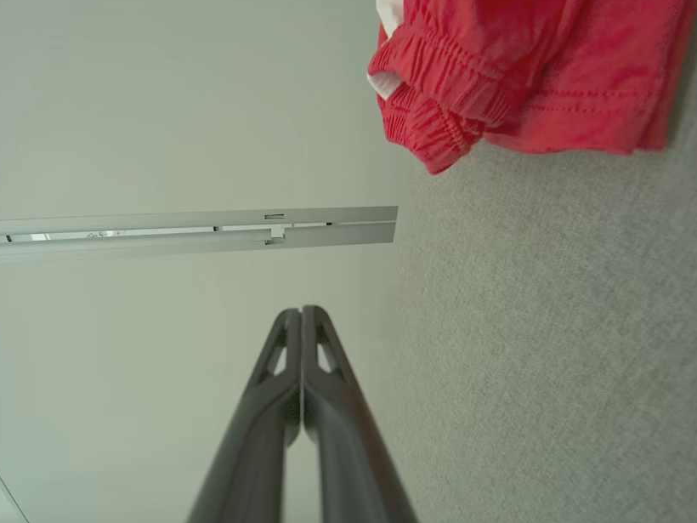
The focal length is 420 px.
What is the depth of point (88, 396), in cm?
98.7
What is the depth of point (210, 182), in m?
0.739
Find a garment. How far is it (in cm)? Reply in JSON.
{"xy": [530, 65], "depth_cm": 13.6}
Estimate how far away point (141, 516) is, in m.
1.273
